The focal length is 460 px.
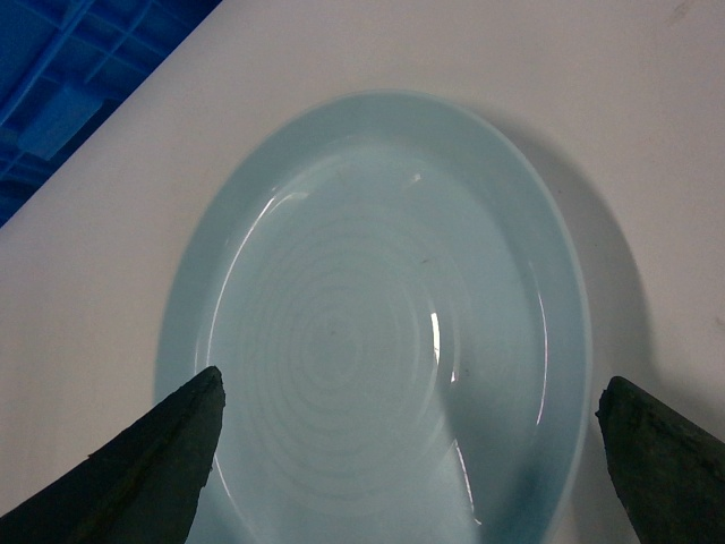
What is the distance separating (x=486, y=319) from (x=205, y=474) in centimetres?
8.5

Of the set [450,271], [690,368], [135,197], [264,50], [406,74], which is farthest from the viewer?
[135,197]

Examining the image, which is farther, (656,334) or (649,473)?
(656,334)

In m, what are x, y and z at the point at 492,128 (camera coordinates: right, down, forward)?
(0.037, -0.046, 0.136)

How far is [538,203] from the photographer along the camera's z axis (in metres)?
0.131

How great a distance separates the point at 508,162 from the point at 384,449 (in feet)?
0.322

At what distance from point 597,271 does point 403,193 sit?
7.1 cm

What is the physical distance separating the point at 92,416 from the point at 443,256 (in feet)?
0.813

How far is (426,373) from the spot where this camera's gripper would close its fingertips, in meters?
0.043

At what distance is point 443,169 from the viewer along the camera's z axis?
0.153 metres

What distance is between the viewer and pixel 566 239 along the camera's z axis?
0.123 metres

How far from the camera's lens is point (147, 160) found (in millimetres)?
301

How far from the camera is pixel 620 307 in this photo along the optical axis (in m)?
0.115

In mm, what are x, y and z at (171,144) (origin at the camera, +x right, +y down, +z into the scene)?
(-125, -87, 285)

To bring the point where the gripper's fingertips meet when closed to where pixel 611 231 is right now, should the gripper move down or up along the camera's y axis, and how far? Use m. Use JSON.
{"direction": "up", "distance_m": 0.036}

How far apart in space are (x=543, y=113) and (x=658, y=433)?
3.84 inches

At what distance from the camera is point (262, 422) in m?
0.182

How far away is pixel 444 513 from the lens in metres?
0.130

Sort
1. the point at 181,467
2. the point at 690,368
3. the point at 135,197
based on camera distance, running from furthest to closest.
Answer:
the point at 135,197 → the point at 690,368 → the point at 181,467

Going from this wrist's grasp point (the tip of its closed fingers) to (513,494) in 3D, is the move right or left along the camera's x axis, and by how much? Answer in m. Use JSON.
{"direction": "right", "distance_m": 0.029}

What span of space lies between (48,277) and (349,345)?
33.1 centimetres

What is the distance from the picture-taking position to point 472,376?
134mm

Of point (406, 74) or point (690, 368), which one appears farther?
point (406, 74)

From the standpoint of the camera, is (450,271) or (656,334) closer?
(656,334)

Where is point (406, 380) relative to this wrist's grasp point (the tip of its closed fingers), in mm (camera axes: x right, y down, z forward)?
(3, 9, 45)

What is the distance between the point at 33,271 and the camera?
1.297ft

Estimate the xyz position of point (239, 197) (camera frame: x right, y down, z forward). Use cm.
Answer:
(-5.7, -3.7, 20.0)
